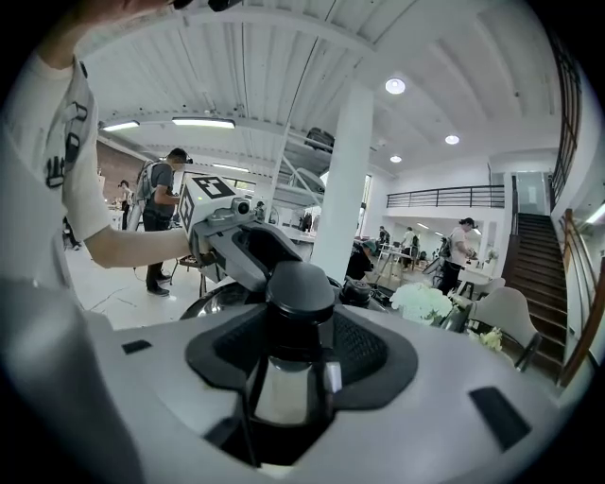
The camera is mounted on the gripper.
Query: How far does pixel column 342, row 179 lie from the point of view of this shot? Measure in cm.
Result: I'd say 103.8 cm.
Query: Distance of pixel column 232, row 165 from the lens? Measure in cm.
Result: It's roughly 433.2 cm from the lens.
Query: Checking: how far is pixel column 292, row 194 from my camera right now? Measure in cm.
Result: 152.5 cm, roughly.
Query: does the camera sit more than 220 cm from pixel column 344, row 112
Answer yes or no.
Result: no
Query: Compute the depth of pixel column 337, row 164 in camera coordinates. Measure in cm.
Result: It's about 106.1 cm away.
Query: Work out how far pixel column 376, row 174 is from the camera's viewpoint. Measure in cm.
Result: 639.3 cm or so.
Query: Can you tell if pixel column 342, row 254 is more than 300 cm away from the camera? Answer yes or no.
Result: no
